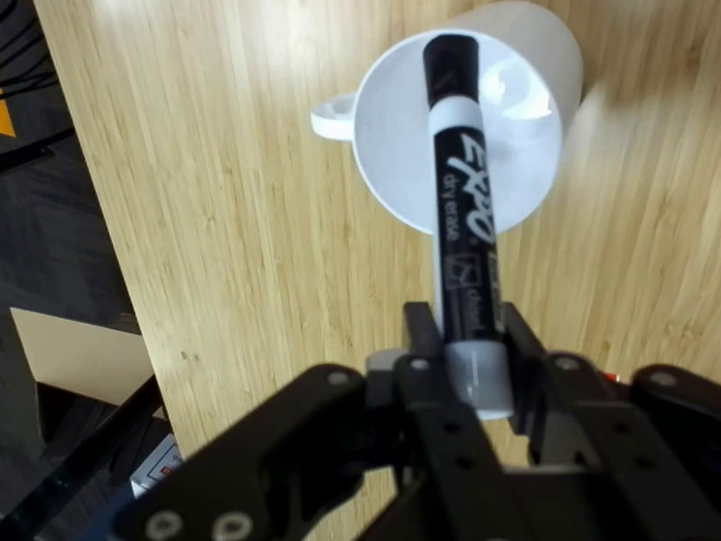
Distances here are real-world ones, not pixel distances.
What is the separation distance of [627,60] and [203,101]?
220mm

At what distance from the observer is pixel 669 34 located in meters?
0.217

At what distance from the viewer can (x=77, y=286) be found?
5.846 feet

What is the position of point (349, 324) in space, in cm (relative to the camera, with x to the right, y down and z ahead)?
(-0.7, 3.5, 37.0)

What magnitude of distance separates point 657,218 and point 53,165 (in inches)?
63.08

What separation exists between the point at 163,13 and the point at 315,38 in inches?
3.66

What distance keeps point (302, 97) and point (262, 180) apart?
0.062 meters

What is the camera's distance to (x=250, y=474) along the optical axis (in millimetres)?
91

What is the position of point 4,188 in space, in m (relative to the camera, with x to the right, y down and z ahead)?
(-1.031, -0.238, 1.659)

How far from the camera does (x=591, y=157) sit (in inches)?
10.03

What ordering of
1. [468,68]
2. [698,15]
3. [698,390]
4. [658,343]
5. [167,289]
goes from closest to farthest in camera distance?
[698,390]
[468,68]
[698,15]
[658,343]
[167,289]

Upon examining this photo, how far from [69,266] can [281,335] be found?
156.7 cm

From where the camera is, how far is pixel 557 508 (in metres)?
0.087

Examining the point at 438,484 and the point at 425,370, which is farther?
the point at 425,370

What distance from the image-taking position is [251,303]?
402mm

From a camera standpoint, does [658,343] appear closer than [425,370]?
No

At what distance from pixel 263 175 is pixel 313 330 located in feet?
0.371

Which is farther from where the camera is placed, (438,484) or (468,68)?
(468,68)

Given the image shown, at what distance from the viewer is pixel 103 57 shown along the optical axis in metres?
0.342

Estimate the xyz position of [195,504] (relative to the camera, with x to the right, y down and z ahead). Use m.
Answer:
(-0.025, 0.035, 0.085)

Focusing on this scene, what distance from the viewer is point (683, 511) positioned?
76mm

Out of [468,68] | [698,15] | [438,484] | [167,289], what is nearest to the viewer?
[438,484]

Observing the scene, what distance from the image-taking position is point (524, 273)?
11.76 inches
